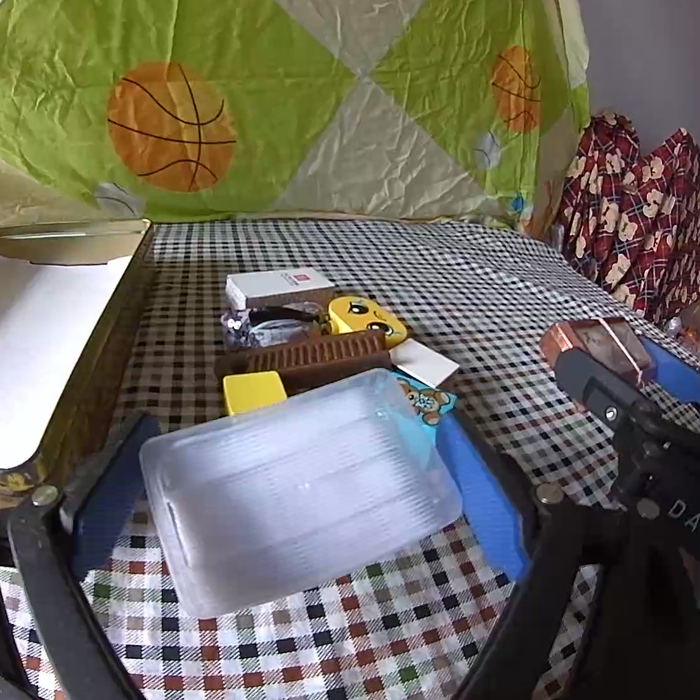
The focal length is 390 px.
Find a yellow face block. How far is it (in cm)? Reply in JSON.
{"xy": [352, 314], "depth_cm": 25.3}
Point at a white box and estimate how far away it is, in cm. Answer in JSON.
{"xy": [257, 289], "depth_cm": 28.4}
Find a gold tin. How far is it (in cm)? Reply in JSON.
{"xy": [49, 243], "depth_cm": 32.9}
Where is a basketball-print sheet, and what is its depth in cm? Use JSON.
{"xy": [172, 49], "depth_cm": 34.7}
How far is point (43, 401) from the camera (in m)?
0.182
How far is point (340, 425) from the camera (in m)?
0.101
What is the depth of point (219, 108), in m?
0.401
